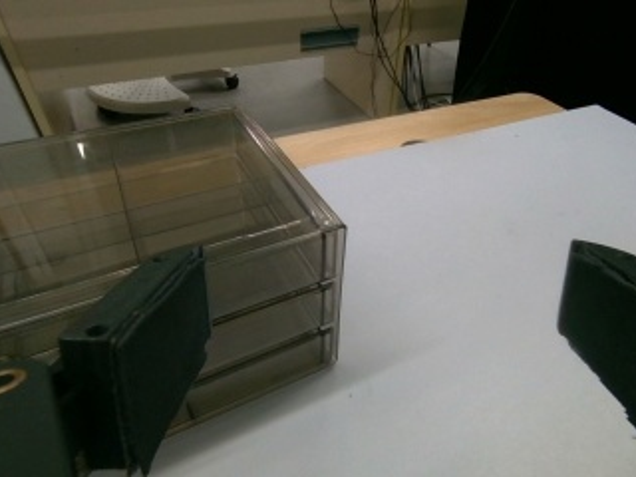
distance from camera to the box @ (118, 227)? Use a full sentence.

The box @ (118, 227) is at a depth of 26.6cm.

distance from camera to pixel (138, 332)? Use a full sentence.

Pixel (138, 332) is at a depth of 6.8cm.

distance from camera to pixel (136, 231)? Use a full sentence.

Pixel (136, 231) is at a depth of 27.2cm.

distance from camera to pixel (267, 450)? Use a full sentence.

Pixel (267, 450) is at a depth of 21.2cm.

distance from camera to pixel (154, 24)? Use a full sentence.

Pixel (154, 24) is at a depth of 120.1cm.

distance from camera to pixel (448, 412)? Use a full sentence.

Pixel (448, 412) is at a depth of 22.7cm.

